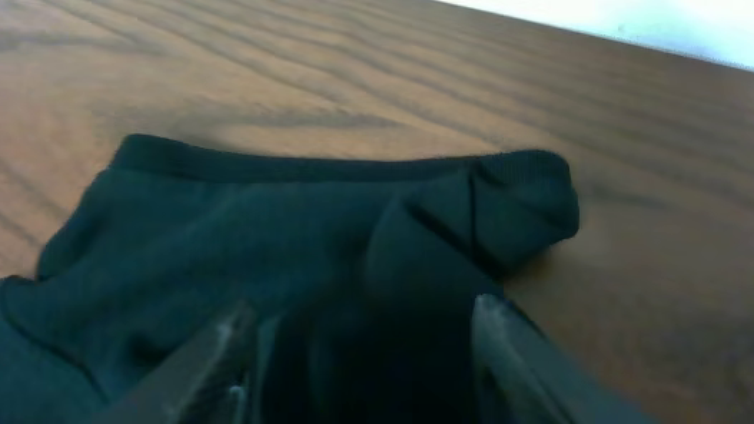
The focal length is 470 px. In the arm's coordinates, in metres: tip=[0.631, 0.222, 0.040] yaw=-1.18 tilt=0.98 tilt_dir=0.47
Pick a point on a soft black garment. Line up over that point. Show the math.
Soft black garment: at (361, 247)
Spot straight below the gripper: (373, 356)
Offset right in the image ≈ -0.003 m
Offset up in the image ≈ 0.029 m
Image right, in the arm's axes = (cos(yaw), sin(yaw)) = (cos(-1.18), sin(-1.18)) = (0.381, -0.925)
Image up, in the arm's axes = (-sin(yaw), cos(yaw)) = (0.925, 0.381)
Move = offset right * image right + offset up * image up = -0.003 * (0.381, -0.925) + 0.029 * (0.925, 0.381) = (0.026, 0.014) m
New position = tip + move = (0.631, 0.222) + (0.026, 0.014) = (0.657, 0.236) m
Distance to move = sqrt(0.026^2 + 0.014^2) = 0.030 m
Lined up before moving (within 0.02 m)? 0.030 >= 0.02, so no
